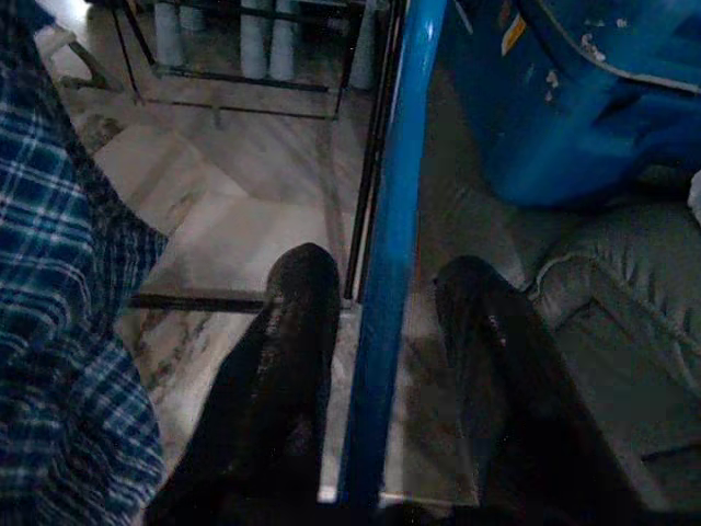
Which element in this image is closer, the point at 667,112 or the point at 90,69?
the point at 667,112

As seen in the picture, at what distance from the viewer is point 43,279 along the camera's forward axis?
201 mm

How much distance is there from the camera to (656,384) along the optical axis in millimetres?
378

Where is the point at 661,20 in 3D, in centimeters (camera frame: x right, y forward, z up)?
(23.7, 34.0, 18.2)

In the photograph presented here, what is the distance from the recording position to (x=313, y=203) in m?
1.028

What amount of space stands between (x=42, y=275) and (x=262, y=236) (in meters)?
0.755

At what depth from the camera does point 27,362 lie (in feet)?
0.704

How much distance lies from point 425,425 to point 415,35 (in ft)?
2.490

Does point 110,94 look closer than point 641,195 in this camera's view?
No

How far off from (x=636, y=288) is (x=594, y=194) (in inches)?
6.00

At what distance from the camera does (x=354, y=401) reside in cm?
7.4

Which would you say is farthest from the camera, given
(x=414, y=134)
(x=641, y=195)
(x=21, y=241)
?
(x=641, y=195)

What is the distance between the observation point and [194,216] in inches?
37.99

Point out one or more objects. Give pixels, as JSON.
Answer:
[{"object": "blue hanger", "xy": [392, 220]}]

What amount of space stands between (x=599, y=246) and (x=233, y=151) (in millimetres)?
890

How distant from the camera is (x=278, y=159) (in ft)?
3.601

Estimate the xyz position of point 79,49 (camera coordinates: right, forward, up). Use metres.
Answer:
(-0.645, 1.054, 0.495)

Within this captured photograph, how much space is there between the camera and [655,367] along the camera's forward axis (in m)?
0.376
